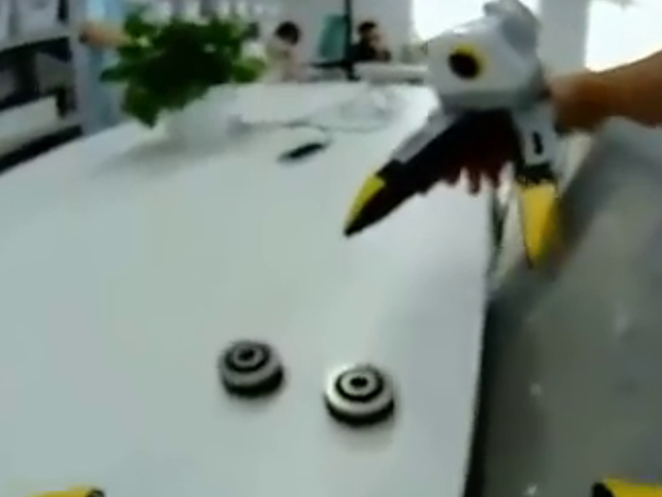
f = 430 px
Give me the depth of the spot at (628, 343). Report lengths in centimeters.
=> 18.2 centimeters
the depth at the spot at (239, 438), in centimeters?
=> 23.6 centimeters
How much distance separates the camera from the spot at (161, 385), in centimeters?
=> 27.5 centimeters
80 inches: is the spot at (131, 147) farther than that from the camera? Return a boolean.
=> False
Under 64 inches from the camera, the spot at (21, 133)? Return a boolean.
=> False
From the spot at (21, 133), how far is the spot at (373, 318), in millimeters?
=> 2673 millimeters
